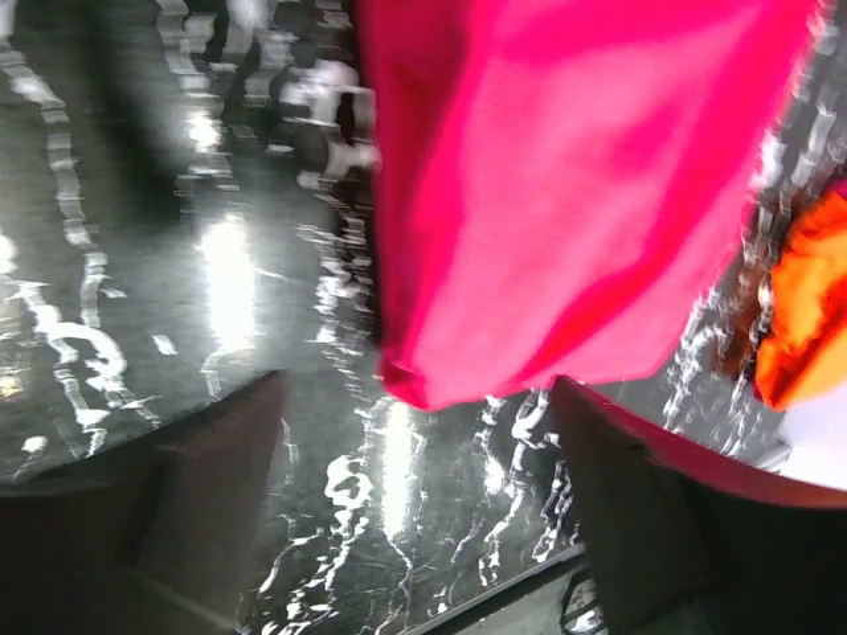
In the left-right direction, the pink cloth seen at <569, 144> is displaced from the claw by 53mm right.
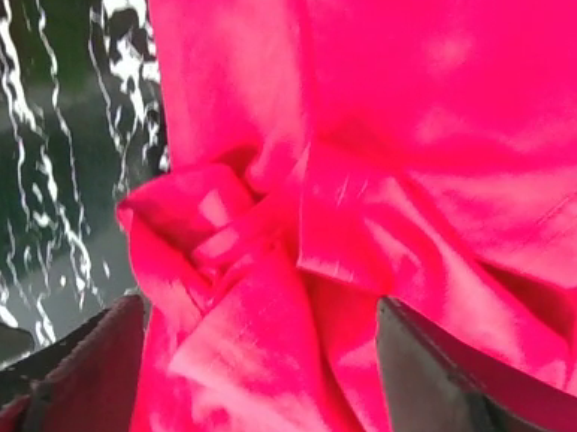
In the left-right direction, the cloth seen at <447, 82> is displaced from the claw by 59mm right.
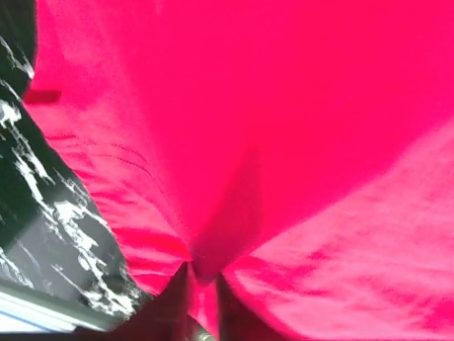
In the left-right direction, the cloth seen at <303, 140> is displaced from the claw by 38mm right.
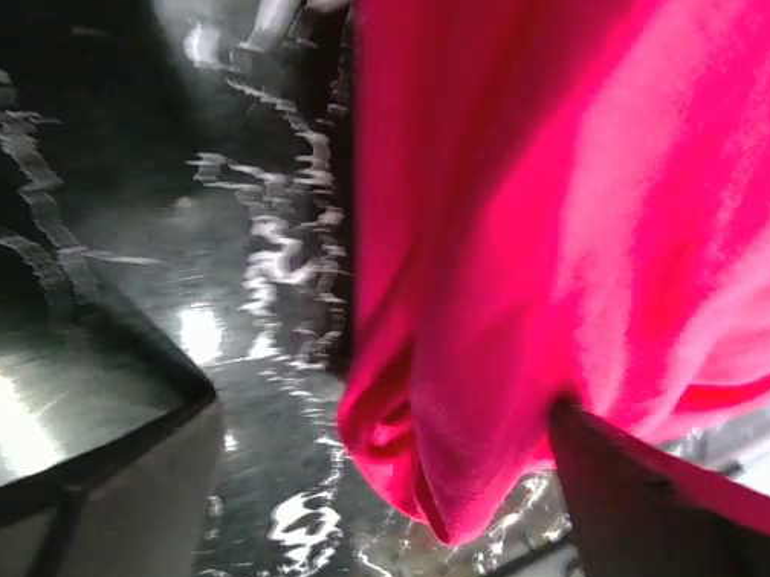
In the left-right direction, the pink cloth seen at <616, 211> is displaced from the claw by 45mm right.
